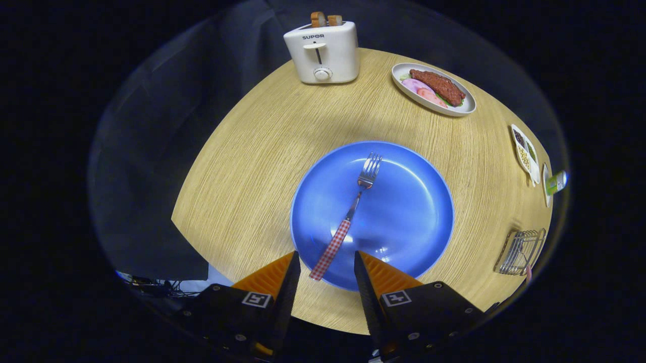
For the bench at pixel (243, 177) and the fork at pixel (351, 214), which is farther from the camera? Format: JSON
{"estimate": "bench"}
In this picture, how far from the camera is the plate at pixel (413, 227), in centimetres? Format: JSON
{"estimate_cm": 19.3}
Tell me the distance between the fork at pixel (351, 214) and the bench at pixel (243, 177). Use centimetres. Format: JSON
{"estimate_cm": 19.3}
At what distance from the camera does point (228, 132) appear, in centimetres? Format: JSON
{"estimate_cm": 30.0}
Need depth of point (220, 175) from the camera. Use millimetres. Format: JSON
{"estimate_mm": 268}
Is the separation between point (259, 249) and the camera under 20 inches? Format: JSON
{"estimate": true}
